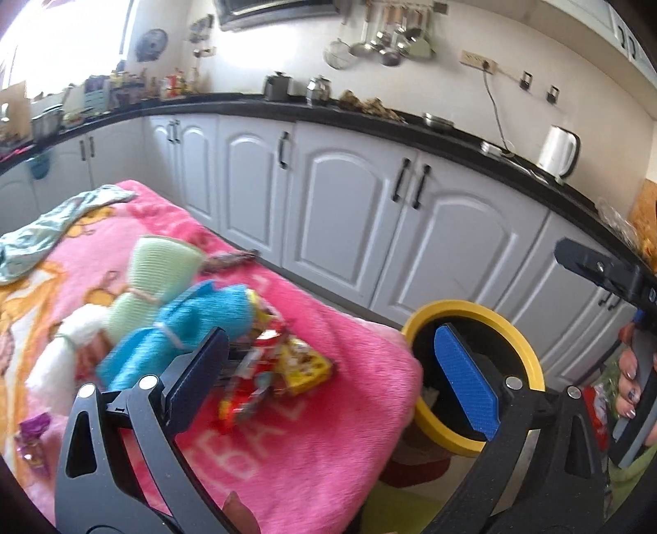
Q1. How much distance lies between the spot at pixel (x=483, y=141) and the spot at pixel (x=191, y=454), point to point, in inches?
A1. about 50.7 inches

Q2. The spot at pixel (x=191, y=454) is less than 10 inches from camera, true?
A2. yes

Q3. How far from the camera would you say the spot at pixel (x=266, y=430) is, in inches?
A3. about 6.4 inches

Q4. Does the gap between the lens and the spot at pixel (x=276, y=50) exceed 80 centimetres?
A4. yes

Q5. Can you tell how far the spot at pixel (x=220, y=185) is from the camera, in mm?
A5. about 1018 millimetres

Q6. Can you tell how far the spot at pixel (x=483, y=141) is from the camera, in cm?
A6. about 87.7 centimetres

